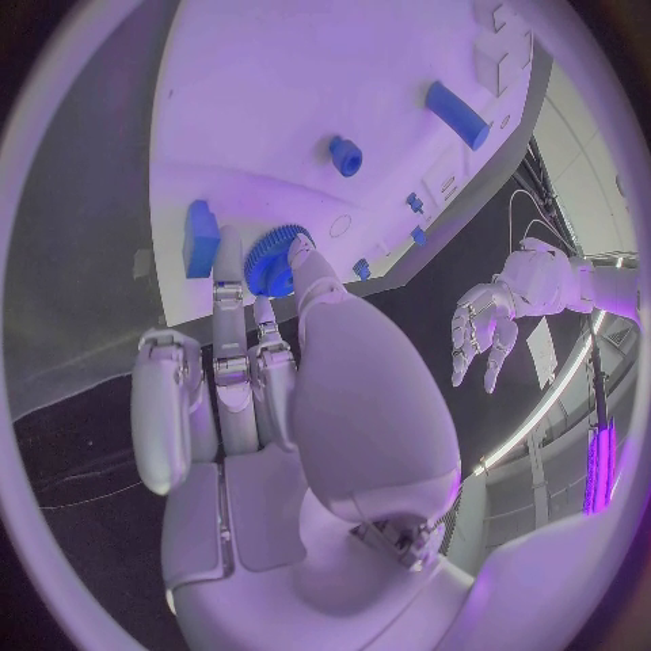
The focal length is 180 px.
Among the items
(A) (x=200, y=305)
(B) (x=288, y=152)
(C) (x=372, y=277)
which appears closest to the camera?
(B) (x=288, y=152)

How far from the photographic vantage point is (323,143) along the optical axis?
7.1 centimetres

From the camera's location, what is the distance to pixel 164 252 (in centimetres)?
7.8

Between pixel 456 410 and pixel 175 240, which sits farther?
pixel 456 410

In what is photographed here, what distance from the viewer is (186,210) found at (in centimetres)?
7.0

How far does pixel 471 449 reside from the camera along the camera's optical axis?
0.744 metres

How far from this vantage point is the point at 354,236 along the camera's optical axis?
0.189 m

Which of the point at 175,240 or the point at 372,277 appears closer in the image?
the point at 175,240

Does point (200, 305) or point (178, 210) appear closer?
point (178, 210)

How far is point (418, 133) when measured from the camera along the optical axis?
0.290 feet

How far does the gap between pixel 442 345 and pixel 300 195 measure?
1.002 metres

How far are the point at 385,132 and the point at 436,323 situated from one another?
38.40 inches

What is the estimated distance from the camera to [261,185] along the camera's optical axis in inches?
3.38

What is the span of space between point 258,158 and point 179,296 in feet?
0.320

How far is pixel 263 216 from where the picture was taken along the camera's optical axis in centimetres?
10.5

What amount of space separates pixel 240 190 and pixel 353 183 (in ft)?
0.230

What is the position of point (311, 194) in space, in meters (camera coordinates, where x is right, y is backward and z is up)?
(-0.006, -0.111, 0.070)

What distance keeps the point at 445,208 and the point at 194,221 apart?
0.379m

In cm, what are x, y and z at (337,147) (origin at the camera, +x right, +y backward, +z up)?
(0.8, -6.9, 6.5)

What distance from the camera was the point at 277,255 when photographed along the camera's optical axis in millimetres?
125

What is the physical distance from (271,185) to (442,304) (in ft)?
3.278

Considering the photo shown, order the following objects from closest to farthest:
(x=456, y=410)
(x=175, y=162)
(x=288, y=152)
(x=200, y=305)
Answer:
(x=175, y=162), (x=288, y=152), (x=200, y=305), (x=456, y=410)

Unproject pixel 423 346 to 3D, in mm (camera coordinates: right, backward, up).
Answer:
(563, -895, -93)
